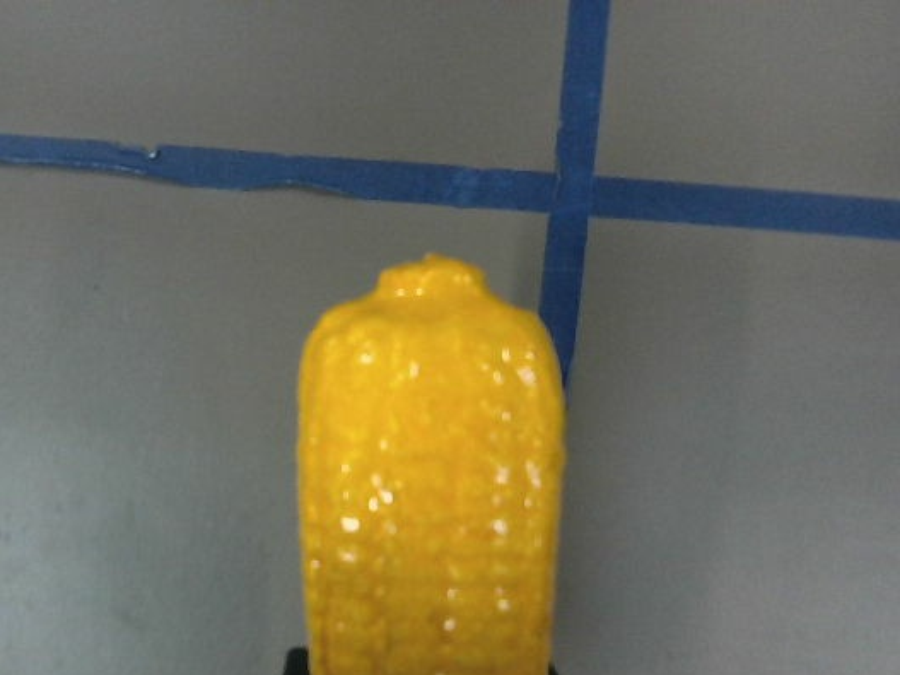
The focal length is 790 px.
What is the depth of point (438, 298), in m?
0.126
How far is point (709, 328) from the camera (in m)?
0.198
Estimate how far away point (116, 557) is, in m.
0.215
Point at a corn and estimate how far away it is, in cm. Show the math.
Position in the image: (431, 453)
Endpoints: (301, 537), (555, 537)
Apparent size = 555 − 301 = 254 px
Real size ≈ 4.0 cm
Distance = focal length × real size ÷ apparent size = 790 × 4.0 ÷ 254 = 12.4 cm
